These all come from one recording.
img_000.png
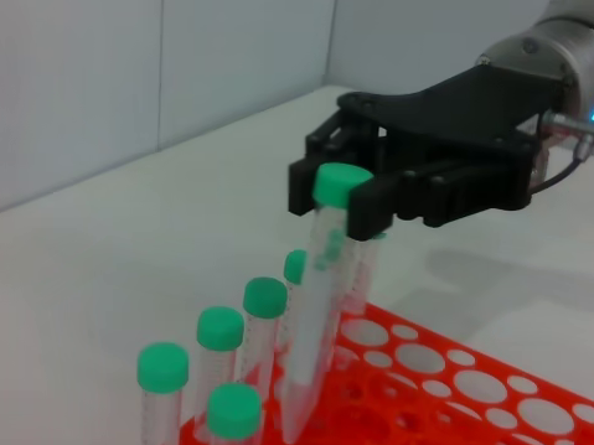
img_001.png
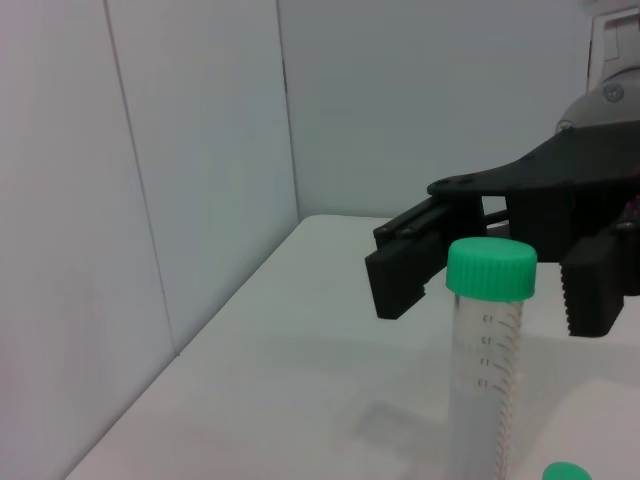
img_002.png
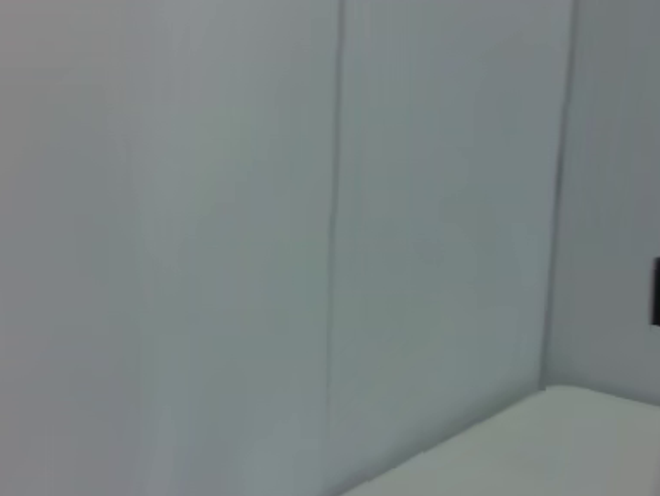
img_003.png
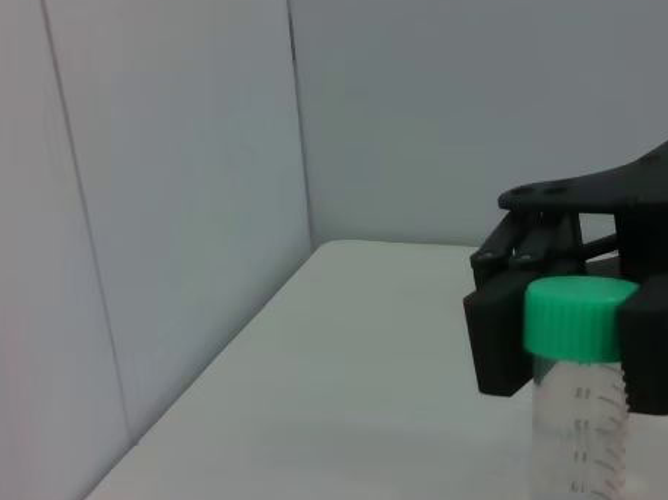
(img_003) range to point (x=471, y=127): 82 cm
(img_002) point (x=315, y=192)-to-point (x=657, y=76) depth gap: 27 cm
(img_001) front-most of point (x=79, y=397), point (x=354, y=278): point (x=79, y=397)
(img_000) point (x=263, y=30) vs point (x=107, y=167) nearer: point (x=107, y=167)
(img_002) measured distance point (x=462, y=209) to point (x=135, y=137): 36 cm
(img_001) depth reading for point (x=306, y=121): 84 cm
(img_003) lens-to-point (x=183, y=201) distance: 63 cm
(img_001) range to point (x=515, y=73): 75 cm
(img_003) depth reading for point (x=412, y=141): 84 cm
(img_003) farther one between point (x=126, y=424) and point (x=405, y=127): point (x=405, y=127)
